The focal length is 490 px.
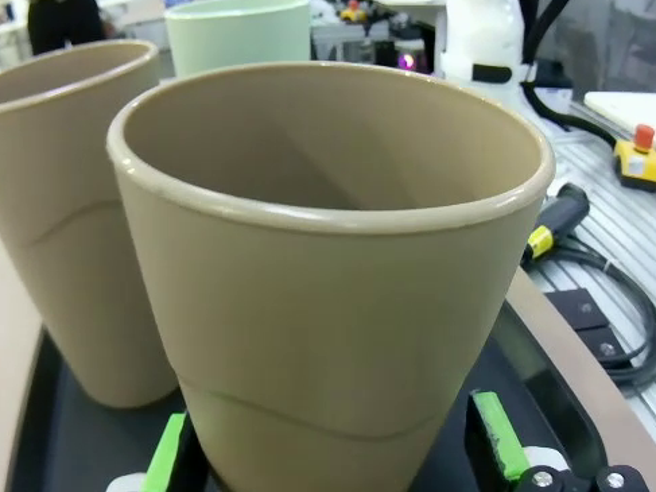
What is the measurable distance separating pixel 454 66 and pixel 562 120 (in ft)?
0.775

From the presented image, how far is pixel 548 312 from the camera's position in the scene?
0.901 ft

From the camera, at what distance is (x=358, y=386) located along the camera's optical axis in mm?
80

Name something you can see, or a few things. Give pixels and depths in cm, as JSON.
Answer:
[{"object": "tan cup", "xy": [329, 321], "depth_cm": 6.7}]

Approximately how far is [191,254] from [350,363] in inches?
1.17

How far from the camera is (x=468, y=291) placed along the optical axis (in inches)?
2.76

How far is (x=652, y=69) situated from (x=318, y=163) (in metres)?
3.518

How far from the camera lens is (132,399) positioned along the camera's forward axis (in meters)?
0.218

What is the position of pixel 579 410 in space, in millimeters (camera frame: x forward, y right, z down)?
(198, 117, 75)

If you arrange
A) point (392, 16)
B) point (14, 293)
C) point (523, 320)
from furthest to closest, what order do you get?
point (392, 16) → point (14, 293) → point (523, 320)

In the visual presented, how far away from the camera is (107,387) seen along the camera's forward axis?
20.8 centimetres

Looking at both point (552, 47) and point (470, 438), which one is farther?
point (552, 47)

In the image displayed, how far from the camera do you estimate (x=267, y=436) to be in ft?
0.306

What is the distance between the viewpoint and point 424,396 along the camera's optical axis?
9.0cm

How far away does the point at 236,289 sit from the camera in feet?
0.217

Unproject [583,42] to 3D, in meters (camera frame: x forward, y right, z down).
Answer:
(3.079, 1.903, -1.494)

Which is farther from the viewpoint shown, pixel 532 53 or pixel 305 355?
pixel 532 53

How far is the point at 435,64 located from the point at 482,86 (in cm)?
183.4
